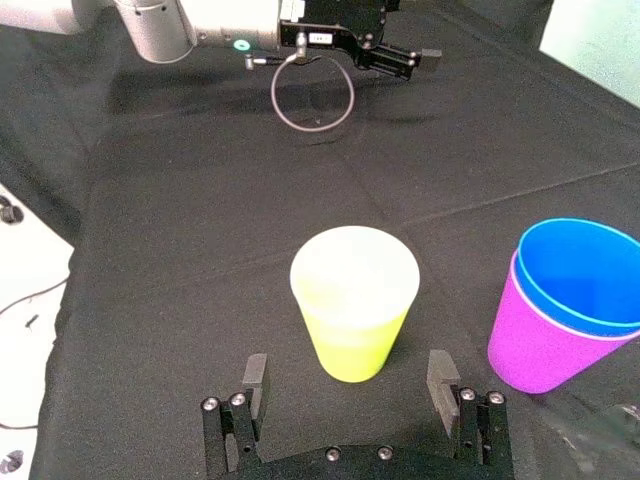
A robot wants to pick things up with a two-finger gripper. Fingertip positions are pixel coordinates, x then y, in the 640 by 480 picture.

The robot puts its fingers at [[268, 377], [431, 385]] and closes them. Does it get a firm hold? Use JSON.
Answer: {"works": false, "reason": "slips"}

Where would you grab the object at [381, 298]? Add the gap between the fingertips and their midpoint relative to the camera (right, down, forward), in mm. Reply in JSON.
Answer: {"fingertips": [[278, 306], [429, 314]], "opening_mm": 83, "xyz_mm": [16, 36, 219]}

